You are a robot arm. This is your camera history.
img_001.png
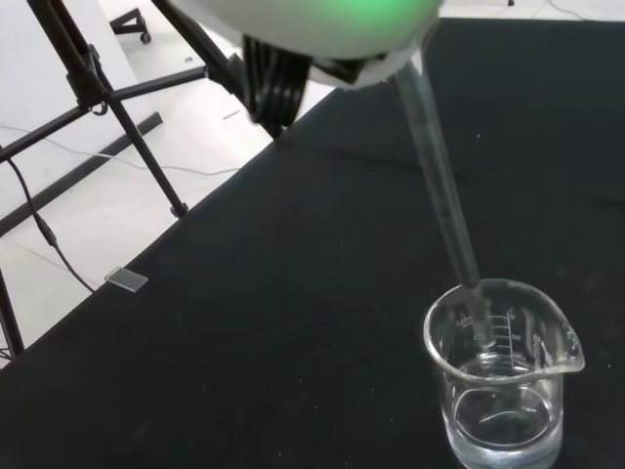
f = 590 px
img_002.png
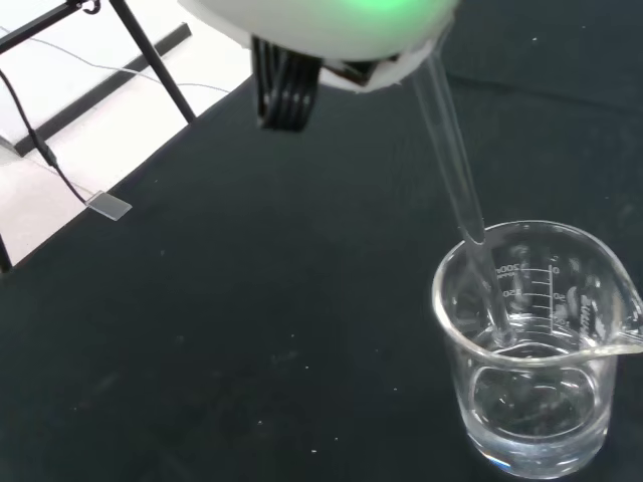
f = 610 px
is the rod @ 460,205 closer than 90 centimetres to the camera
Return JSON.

{"answer": true}

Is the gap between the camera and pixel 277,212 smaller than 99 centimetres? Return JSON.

{"answer": true}

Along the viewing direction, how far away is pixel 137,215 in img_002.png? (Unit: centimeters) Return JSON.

{"answer_cm": 47.9}

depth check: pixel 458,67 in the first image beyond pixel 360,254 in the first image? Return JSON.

{"answer": true}

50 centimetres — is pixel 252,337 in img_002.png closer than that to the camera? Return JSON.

{"answer": true}

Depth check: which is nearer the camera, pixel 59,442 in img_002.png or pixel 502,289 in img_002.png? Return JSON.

{"answer": "pixel 502,289 in img_002.png"}

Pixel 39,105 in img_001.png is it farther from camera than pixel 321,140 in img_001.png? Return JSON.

{"answer": true}

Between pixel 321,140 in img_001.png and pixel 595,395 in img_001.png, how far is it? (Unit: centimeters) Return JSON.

{"answer_cm": 40.1}

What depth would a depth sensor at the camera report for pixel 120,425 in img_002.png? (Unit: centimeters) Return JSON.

{"answer_cm": 34.7}

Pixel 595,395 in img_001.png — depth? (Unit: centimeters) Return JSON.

{"answer_cm": 35.9}

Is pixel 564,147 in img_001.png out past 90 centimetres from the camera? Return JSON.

{"answer": false}

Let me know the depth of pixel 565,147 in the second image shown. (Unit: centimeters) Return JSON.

{"answer_cm": 40.6}

